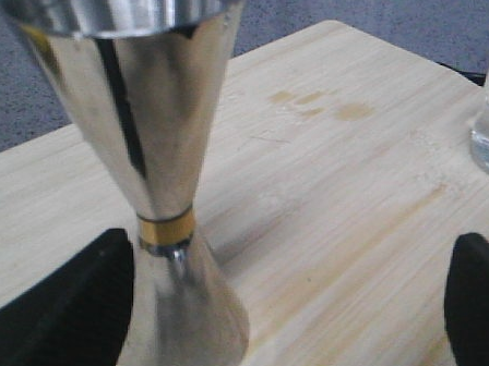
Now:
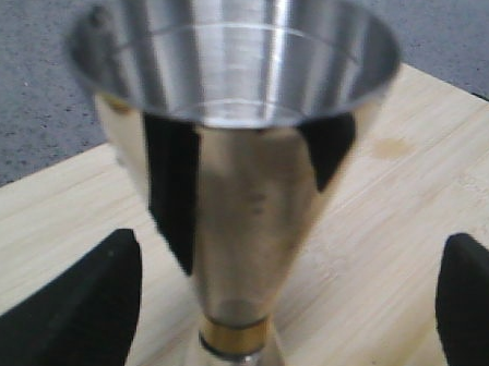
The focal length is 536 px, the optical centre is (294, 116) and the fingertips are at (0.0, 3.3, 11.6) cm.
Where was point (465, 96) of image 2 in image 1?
[430, 65]
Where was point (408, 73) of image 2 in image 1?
[381, 46]
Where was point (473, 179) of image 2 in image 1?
[423, 135]
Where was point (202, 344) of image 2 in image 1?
[142, 245]
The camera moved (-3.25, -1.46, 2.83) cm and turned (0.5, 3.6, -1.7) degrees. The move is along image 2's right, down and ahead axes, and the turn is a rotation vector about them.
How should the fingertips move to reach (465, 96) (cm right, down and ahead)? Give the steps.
Match in image 1: (430, 65)
Lens distortion: small
Without the rotation = (430, 65) rotated by (-0.5, -3.6, 1.7) degrees = (396, 74)
Disparity in x = 396 − 465 = -69 px
Pixels from centre = 396 − 294 = 102 px
Depth = (focal length × move right − pixels from centre × move ahead) / disparity = (536 × (-3.25) − 102 × 2.83) / (-69) = (-1742 − 288.66) / (-69) = -2030.66 / (-69) = 29.4 cm
Right of the camera = (x − centre x) × depth / focal length = (465 − 294) × 29.4 / 536 = 9.4 cm
Down from the camera = (y − centre y) × depth / focal length = (96 − 116) × 29.4 / 536 = -1.1 cm
Offset = (right, down, depth) − fingertips = (9.4, -1.1, 29.4) − (0.0, 3.3, 11.6) = (9.4, -4.4, 17.8) cm
Between the fingers? no
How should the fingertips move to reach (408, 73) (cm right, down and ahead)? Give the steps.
Match in image 1: (381, 46)
Lens distortion: small
Without the rotation = (381, 46) rotated by (-0.5, -3.6, 1.7) degrees = (349, 53)
Disparity in x = 349 − 408 = -59 px
Pixels from centre = 349 − 294 = 55 px
Depth = (focal length × move right − pixels from centre × move ahead) / disparity = (536 × (-3.25) − 55 × 2.83) / (-59) = (-1742 − 155.65) / (-59) = -1897.65 / (-59) = 32.2 cm
Right of the camera = (x − centre x) × depth / focal length = (408 − 294) × 32.2 / 536 = 6.8 cm
Down from the camera = (y − centre y) × depth / focal length = (73 − 116) × 32.2 / 536 = -2.6 cm
Offset = (right, down, depth) − fingertips = (6.8, -2.6, 32.2) − (0.0, 3.3, 11.6) = (6.8, -5.9, 20.6) cm
Between the fingers? no
